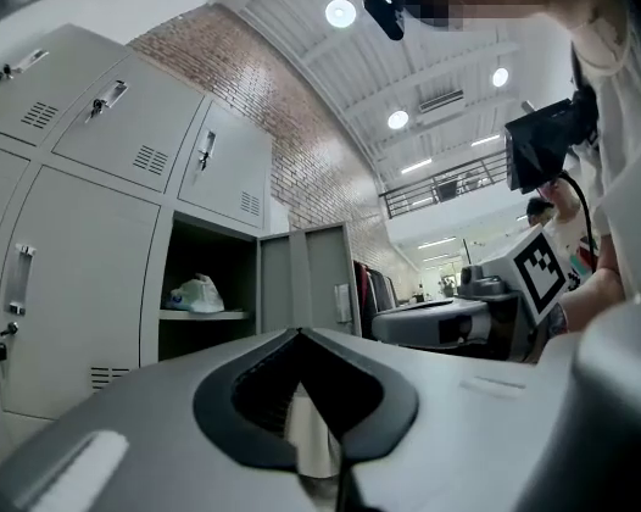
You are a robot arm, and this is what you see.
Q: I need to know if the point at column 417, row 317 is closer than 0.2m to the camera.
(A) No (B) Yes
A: (B) Yes
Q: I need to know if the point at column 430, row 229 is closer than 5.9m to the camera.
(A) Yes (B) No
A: (A) Yes
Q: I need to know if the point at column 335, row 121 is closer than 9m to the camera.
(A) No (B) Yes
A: (B) Yes
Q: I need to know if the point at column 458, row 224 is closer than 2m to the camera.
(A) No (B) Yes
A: (A) No
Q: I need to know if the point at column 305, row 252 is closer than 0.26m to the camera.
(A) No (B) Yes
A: (A) No
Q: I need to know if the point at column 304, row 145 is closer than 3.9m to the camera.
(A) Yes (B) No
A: (A) Yes
